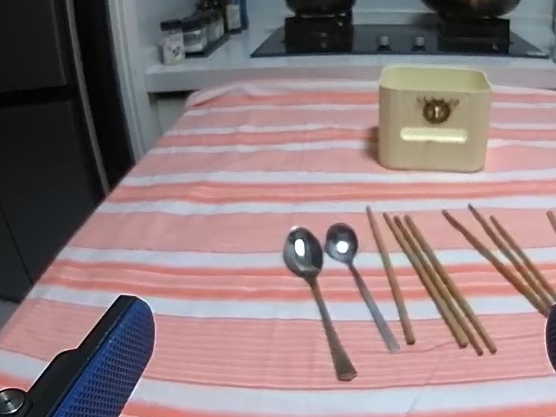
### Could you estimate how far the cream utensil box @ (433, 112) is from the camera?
64.3 cm

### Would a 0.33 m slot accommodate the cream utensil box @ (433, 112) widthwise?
yes

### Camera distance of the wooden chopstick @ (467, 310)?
41.6 cm

